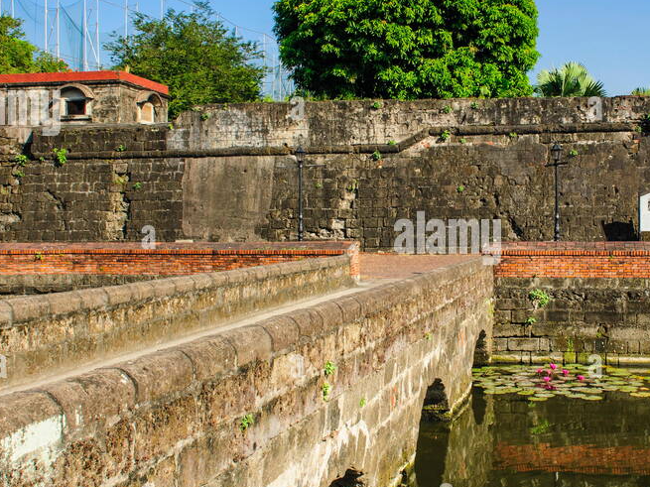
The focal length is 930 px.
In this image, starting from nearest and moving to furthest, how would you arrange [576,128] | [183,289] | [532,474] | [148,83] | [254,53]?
[183,289], [532,474], [576,128], [148,83], [254,53]

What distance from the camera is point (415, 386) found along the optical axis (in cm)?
803

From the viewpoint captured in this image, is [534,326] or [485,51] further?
[485,51]

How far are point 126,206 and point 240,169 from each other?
9.13ft

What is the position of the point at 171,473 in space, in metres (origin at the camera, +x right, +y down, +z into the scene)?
(-0.57, 0.86, 3.52)

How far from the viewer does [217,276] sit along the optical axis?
7148mm

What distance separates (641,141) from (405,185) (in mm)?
4985

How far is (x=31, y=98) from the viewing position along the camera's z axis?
24.2 m

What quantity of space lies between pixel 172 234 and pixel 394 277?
11.3m

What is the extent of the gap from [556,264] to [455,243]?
18.9 ft

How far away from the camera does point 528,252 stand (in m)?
13.6

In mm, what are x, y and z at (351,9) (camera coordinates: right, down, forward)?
(756, -6283, 25319)

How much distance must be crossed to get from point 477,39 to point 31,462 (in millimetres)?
25088

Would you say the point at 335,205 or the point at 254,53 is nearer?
the point at 335,205

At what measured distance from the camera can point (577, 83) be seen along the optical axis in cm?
2342

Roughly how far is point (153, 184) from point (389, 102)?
5.57 m

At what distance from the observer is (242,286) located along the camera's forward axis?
723cm

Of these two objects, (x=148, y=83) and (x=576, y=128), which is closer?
(x=576, y=128)

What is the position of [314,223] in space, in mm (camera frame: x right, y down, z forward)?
(-212, -422, 20165)

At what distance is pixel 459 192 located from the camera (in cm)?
1930

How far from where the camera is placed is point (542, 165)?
18960mm

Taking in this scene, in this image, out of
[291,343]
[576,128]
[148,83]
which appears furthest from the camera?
[148,83]

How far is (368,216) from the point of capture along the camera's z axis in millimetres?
19797
